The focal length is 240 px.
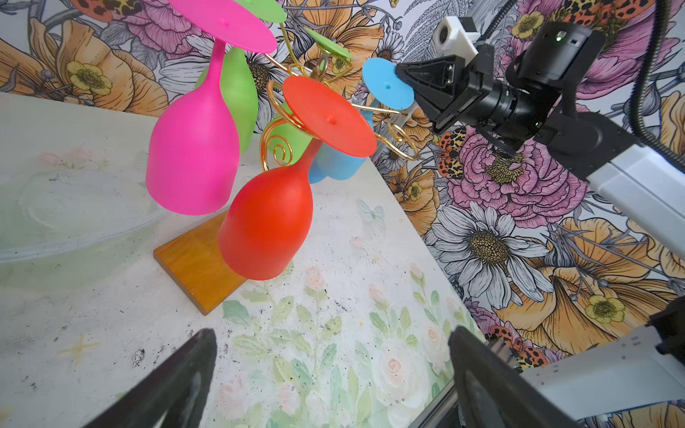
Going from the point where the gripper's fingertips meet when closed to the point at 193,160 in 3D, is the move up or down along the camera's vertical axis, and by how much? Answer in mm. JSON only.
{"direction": "up", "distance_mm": 89}

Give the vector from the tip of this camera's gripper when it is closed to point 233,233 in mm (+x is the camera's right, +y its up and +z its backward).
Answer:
(-89, 28, -122)

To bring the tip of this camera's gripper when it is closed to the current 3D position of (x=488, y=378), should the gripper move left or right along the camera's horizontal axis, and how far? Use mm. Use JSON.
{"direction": "right", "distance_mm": 50}

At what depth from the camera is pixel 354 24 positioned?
0.598 m

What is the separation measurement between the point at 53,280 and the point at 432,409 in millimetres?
624

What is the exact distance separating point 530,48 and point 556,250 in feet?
1.723

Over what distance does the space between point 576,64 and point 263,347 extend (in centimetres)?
53.5

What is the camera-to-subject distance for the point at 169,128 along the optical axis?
20.6 cm

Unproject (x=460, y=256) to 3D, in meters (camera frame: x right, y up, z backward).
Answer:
(0.410, -0.154, -0.782)

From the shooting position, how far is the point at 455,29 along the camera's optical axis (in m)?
0.329

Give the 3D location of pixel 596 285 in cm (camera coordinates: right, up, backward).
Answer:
(60.6, -17.1, -55.5)

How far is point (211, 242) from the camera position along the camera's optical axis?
1.342 feet

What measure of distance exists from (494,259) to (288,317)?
0.625 meters

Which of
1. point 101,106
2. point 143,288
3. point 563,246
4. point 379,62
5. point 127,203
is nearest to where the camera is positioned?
point 379,62

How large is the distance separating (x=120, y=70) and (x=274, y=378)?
59.6cm

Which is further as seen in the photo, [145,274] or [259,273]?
[145,274]

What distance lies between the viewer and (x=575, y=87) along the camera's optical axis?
281 mm

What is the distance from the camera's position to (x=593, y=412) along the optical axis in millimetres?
346

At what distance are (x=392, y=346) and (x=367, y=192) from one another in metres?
0.434

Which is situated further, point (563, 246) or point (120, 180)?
point (563, 246)

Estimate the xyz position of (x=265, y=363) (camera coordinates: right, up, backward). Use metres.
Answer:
(-0.103, -0.222, -0.364)

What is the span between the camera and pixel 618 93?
0.522 meters

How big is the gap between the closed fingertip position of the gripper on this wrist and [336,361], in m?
0.382

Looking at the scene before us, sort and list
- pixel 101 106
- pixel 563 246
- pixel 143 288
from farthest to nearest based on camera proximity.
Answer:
pixel 563 246
pixel 101 106
pixel 143 288

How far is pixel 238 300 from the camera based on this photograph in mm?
398

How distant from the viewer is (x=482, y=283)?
0.734 metres
